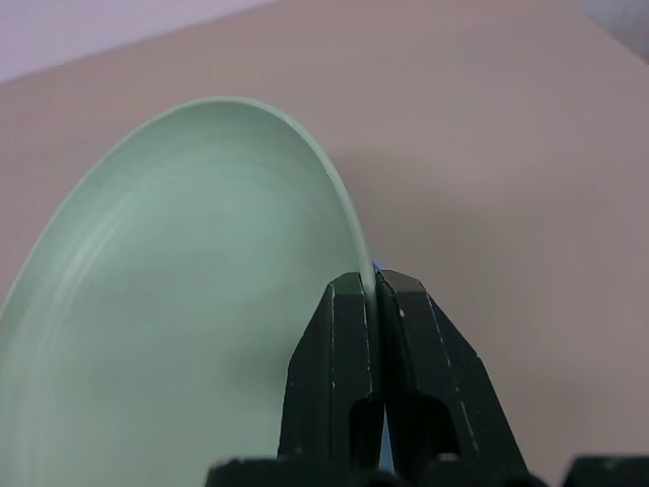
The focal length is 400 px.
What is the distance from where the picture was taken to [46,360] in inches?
7.26

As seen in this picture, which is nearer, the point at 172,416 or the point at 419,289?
the point at 419,289

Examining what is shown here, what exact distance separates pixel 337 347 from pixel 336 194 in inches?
2.24

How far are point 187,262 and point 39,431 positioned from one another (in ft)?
0.336

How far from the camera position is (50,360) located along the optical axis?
184 mm

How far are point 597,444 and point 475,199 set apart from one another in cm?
12.5

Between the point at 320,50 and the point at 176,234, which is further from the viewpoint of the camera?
the point at 320,50

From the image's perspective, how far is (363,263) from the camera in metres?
0.092

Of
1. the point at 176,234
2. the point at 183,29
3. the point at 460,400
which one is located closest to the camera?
the point at 460,400

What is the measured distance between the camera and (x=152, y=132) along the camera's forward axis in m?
0.176

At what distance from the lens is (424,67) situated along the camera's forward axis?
0.295m

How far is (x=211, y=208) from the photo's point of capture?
160mm

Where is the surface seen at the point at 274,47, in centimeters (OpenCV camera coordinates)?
(-4.1, -17.9, 36.1)

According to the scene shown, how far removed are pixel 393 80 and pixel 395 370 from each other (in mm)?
268

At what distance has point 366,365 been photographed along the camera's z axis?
6.5 cm

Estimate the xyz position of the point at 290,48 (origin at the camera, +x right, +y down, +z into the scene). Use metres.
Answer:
(-0.025, -0.174, 0.353)

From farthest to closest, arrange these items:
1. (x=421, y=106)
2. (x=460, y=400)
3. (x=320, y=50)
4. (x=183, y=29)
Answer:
(x=183, y=29) > (x=320, y=50) > (x=421, y=106) > (x=460, y=400)

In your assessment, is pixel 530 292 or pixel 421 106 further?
pixel 421 106

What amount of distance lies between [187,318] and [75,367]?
72 millimetres

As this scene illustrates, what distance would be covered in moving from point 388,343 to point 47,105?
1.543 feet

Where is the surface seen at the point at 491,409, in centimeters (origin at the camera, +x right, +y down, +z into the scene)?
(2.7, 2.6, 6.1)

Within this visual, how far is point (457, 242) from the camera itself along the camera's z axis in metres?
0.209

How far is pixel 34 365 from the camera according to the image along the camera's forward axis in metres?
0.185
